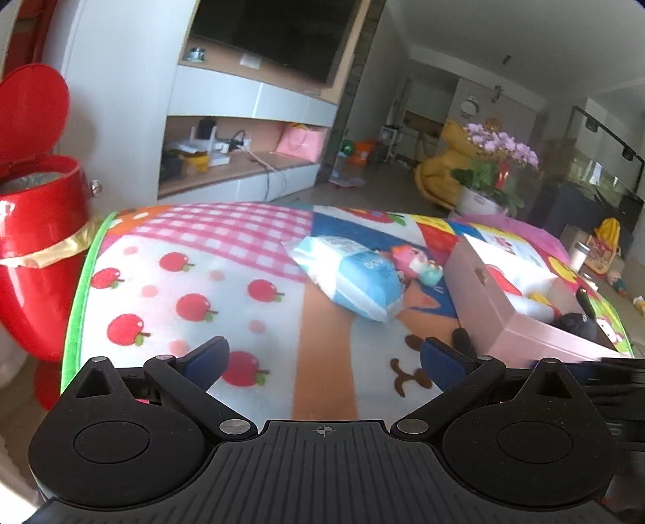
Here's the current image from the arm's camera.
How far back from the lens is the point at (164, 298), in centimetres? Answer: 20.7 centimetres
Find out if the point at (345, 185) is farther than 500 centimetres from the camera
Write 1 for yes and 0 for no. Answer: 0
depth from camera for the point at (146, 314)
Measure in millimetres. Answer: 188 millimetres
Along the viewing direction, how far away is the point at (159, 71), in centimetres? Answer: 72.6 centimetres
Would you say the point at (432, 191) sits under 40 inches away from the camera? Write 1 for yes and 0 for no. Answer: 0
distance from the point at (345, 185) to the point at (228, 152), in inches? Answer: 50.8 inches
